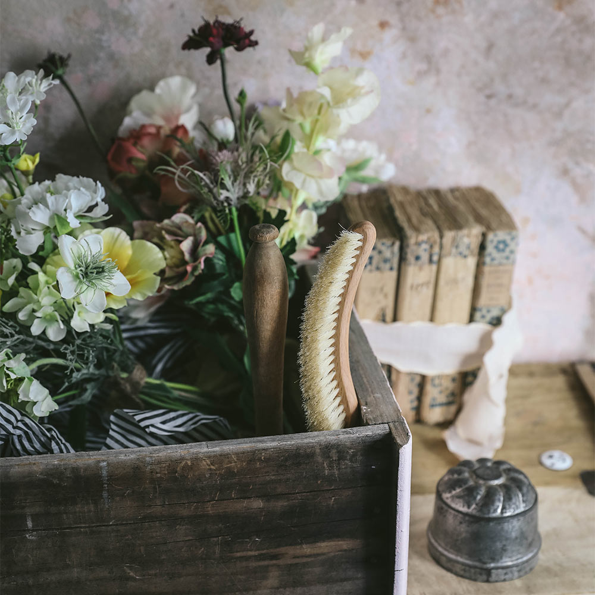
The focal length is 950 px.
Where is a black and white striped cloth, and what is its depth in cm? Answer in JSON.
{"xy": [163, 428], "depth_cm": 67.2}
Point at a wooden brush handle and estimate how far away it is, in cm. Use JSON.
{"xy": [266, 325], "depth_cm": 63.7}
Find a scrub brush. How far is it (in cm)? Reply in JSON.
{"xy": [332, 332], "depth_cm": 62.4}
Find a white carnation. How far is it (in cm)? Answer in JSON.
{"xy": [54, 204], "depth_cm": 65.1}
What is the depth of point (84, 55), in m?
0.85
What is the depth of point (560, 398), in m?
1.00
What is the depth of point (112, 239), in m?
0.69
